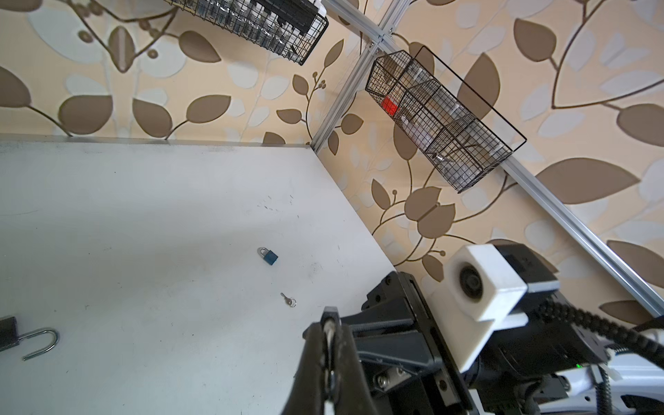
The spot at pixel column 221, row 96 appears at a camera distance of 59 centimeters.
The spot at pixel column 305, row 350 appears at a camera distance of 8 centimeters.
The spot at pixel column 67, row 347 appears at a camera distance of 29 centimeters.
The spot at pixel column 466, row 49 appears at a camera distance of 60 centimeters.
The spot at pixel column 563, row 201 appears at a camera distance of 52 centimeters.
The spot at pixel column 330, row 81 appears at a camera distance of 76 centimeters.
